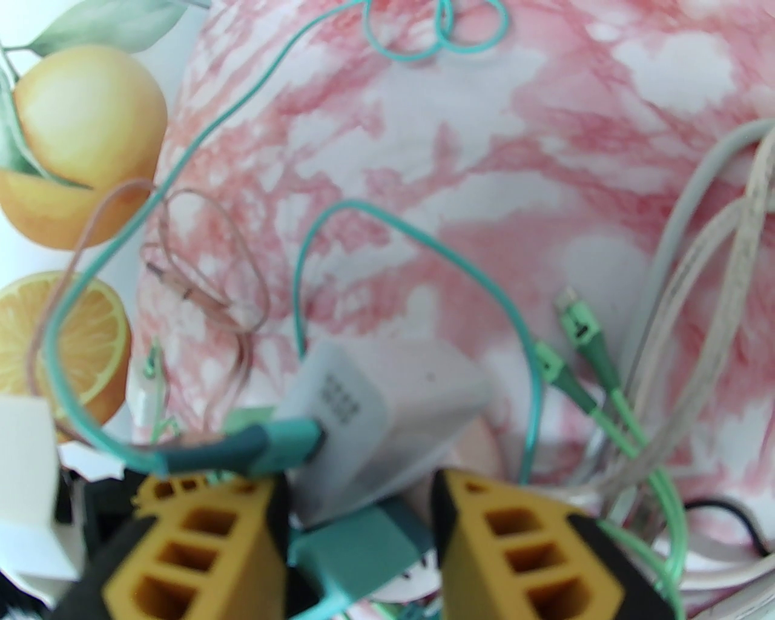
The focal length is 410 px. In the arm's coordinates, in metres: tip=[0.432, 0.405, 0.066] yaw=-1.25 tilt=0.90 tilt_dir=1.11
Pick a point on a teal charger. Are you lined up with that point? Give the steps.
Teal charger: at (357, 551)
Going straight down, the gripper lands at: (373, 493)
Error right in the picture ≈ -0.010 m
Error up in the picture ≈ -0.023 m
Picture right, in the arm's axes = (cos(yaw), sin(yaw)) = (cos(-1.25), sin(-1.25)) = (0.315, -0.949)
Picture up, in the arm's axes = (-sin(yaw), cos(yaw)) = (0.949, 0.315)
Move = error right * picture right + error up * picture up = -0.010 * (0.315, -0.949) + (-0.023) * (0.949, 0.315) = (-0.025, 0.002) m
Goal = tip + move = (0.432, 0.405) + (-0.025, 0.002) = (0.407, 0.407) m
Distance to move = sqrt((-0.025)^2 + 0.002^2) = 0.025 m
Lined up (within 0.02 m)? 0.025 >= 0.02, so no
